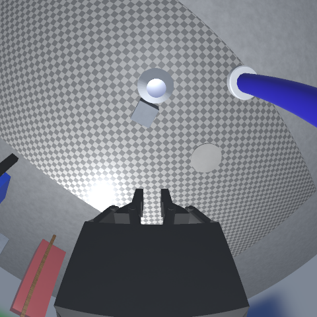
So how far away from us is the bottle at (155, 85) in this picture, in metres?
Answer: 0.269m
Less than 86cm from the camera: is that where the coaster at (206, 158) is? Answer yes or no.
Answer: yes
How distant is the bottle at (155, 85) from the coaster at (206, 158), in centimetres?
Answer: 30.1cm
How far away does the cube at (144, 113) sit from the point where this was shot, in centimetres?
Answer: 40.4cm
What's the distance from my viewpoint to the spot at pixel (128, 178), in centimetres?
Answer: 53.6cm
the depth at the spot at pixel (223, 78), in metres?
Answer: 0.417m
